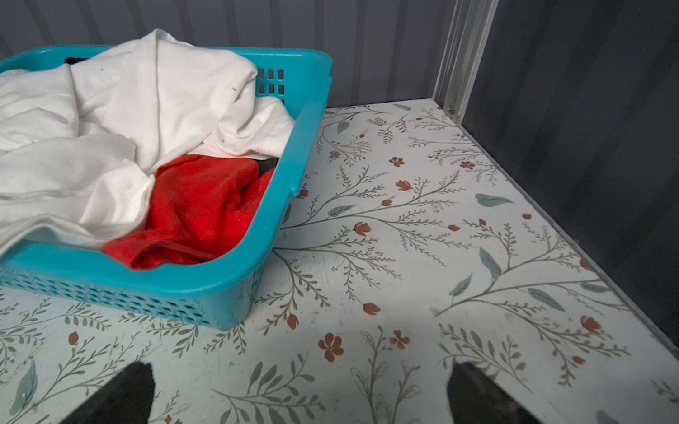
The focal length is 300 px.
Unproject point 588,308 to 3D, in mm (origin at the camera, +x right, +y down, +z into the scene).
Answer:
(171, 63, 236)

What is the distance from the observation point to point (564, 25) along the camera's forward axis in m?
0.320

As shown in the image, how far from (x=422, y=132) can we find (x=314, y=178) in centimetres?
15.9

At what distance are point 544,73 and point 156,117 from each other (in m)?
0.391

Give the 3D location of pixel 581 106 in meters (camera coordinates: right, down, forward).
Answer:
(0.224, -0.093, 0.313)

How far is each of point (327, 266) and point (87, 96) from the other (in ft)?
0.793

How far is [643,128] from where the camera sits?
0.271 m

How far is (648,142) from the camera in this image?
26.8cm

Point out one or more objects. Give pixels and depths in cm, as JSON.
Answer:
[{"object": "white shirt", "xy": [95, 129], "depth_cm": 21.4}, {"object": "red shirt", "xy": [203, 208], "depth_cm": 17.2}, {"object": "teal basket", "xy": [165, 279], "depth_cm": 11.0}]

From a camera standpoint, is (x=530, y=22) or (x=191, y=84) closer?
(x=191, y=84)

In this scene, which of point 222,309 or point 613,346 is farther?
point 613,346

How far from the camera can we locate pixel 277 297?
0.226 metres

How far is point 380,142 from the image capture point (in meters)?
0.377

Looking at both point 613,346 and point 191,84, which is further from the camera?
point 191,84

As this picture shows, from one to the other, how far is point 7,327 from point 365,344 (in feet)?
0.847

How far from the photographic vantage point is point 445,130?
1.320 ft

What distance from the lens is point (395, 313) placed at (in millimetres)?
224

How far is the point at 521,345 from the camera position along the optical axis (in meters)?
0.214
